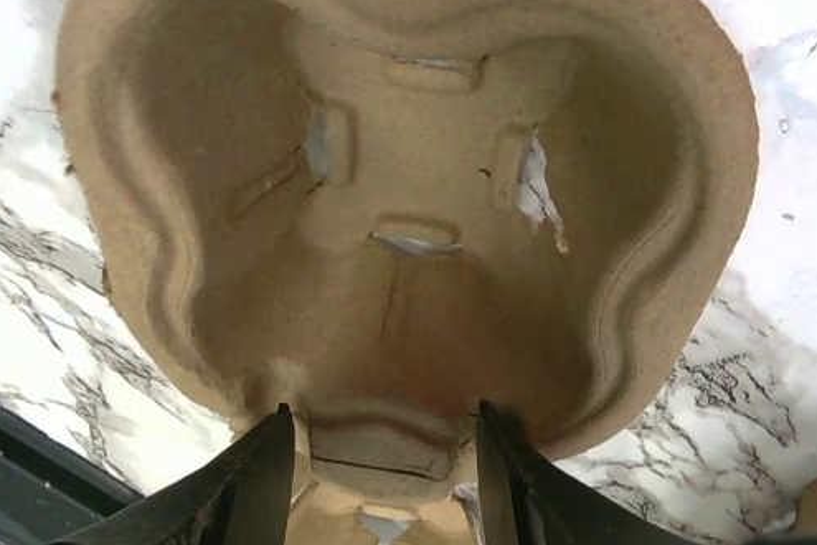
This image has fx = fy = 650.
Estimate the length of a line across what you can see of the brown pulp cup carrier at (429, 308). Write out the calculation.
Actual size ≈ 10.0 cm
Endpoints: (116, 308), (702, 308)
Apparent size = 702 - 116 = 586 px
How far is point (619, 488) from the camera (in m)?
0.206
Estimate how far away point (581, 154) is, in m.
0.117
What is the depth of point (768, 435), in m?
0.180
